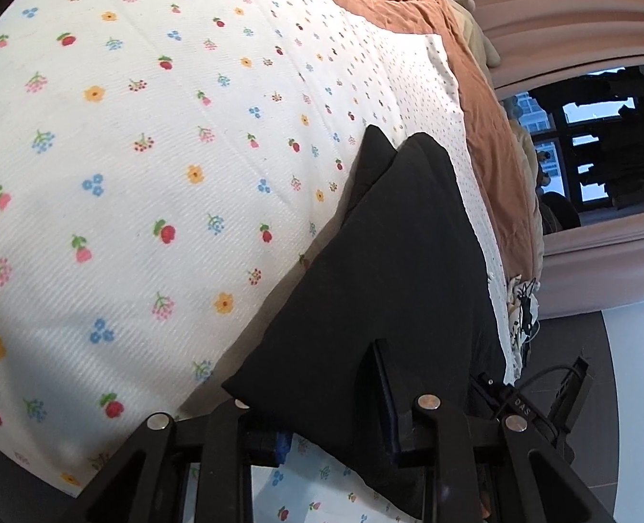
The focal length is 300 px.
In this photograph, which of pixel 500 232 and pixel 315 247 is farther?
pixel 500 232

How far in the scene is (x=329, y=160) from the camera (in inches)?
6.87

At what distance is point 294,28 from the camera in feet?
0.557

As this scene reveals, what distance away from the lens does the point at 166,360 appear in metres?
0.078

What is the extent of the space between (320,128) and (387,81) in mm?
209

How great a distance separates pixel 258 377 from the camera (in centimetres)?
8.7

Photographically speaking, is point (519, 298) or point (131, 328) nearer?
point (131, 328)

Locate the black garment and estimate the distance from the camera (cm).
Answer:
(384, 292), 15.0 cm

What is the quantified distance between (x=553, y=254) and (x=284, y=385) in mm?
2028

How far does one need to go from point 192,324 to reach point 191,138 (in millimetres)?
69

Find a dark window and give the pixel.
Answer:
(599,138)

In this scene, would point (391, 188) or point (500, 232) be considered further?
point (500, 232)

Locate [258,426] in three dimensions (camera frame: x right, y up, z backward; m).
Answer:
(-0.019, -0.047, -0.073)

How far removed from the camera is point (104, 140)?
6.9 cm

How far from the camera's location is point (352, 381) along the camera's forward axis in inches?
4.33

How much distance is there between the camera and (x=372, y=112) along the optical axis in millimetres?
245

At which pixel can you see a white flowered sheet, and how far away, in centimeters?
(120,176), 7.3 centimeters

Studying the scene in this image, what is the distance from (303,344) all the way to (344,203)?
0.102 m

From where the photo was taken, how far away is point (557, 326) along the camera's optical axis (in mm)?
1653

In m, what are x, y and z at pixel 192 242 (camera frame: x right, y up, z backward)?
(-0.044, 0.007, -0.094)
